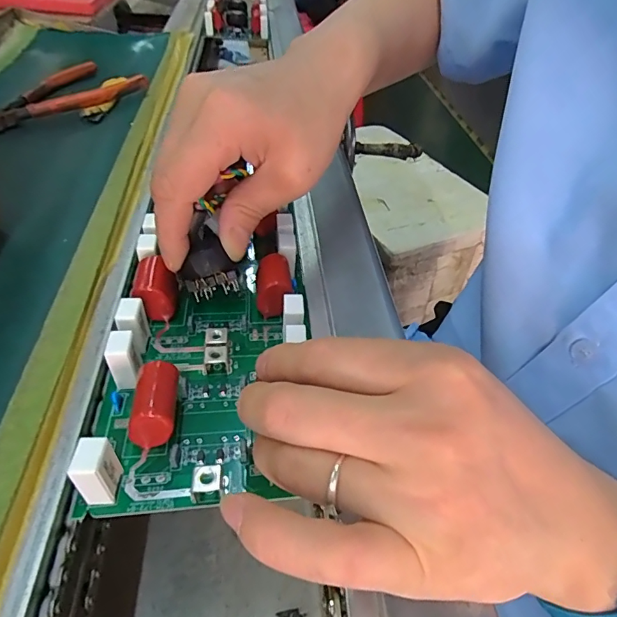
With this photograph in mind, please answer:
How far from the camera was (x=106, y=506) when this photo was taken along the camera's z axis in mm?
168

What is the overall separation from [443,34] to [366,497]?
309mm

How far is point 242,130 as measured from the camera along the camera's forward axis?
194 millimetres

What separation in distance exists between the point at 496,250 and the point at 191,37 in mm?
542

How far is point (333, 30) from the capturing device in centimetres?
25.9

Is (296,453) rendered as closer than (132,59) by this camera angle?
Yes

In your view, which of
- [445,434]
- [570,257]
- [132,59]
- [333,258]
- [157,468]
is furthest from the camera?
[132,59]

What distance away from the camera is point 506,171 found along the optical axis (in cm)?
22.1

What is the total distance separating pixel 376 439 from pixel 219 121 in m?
0.144

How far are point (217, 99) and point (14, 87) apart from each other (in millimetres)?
401

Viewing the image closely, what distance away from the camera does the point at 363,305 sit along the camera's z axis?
0.234 meters

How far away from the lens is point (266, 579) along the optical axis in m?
0.242

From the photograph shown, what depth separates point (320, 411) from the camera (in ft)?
0.425

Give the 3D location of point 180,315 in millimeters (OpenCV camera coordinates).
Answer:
(-66, 4, 239)

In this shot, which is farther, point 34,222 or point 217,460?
point 34,222

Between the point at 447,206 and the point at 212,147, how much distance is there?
27.83 inches

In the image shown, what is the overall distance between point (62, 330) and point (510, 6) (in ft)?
0.945

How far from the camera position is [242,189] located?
0.740ft

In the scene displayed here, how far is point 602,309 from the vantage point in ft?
0.605

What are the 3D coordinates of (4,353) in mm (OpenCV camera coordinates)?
(-131, 20, 204)

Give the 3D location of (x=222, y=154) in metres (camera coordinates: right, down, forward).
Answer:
(-0.036, -0.066, 0.197)

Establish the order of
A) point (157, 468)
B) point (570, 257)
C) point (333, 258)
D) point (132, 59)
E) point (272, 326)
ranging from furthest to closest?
point (132, 59)
point (333, 258)
point (272, 326)
point (570, 257)
point (157, 468)

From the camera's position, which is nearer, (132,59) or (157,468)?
(157,468)
